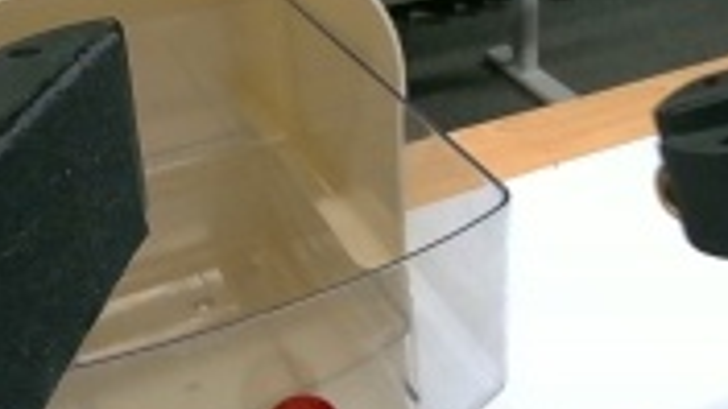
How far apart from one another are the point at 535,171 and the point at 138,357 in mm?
382

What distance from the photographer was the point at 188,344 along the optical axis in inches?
6.78

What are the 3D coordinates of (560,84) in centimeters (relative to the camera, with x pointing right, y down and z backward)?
(43.6, -26.5, -194.3)

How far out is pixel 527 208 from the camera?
0.490 metres

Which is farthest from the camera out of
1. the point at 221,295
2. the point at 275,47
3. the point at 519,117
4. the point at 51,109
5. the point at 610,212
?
the point at 519,117

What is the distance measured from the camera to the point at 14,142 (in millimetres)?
80

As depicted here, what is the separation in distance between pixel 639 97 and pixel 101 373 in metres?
0.522

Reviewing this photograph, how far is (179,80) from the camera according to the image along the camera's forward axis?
1.198 ft

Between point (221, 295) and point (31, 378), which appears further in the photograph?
point (221, 295)

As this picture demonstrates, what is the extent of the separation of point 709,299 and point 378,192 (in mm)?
218

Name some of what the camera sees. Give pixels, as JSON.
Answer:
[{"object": "clear drawer", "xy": [448, 291]}]

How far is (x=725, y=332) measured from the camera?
0.393 m

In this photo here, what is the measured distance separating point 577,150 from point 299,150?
0.276 m

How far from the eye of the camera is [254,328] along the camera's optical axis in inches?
6.92

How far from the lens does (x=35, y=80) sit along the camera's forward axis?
86 millimetres

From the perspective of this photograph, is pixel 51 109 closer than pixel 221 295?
Yes

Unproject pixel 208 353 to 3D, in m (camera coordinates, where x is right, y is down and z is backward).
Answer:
(-0.028, 0.027, -0.175)

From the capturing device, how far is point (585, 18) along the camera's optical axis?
2255mm
